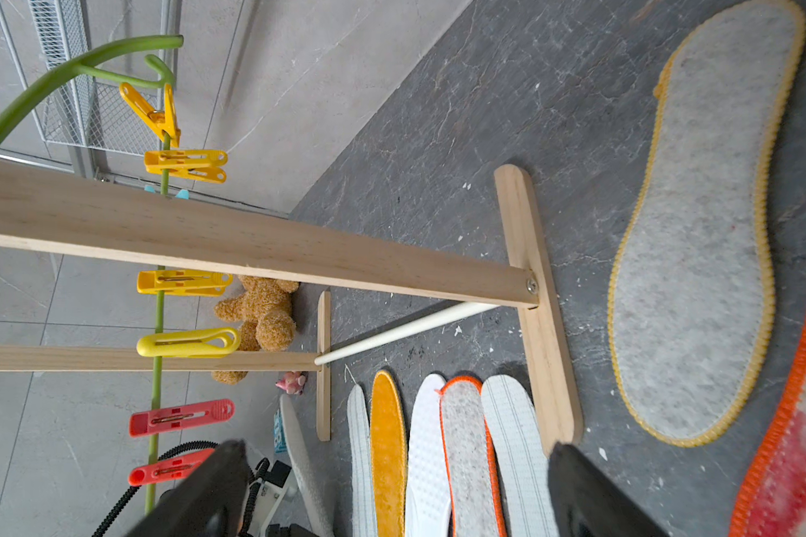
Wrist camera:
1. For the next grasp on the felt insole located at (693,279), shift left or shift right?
right
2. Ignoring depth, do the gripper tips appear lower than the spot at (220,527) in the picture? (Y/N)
N.
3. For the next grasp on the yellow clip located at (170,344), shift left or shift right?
left
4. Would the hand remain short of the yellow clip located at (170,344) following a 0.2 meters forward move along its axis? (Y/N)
N.
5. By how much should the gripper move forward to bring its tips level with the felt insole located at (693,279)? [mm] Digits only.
117
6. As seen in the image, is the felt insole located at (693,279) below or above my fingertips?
Above.
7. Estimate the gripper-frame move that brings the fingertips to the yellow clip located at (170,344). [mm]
left 137, then down 52, then forward 104
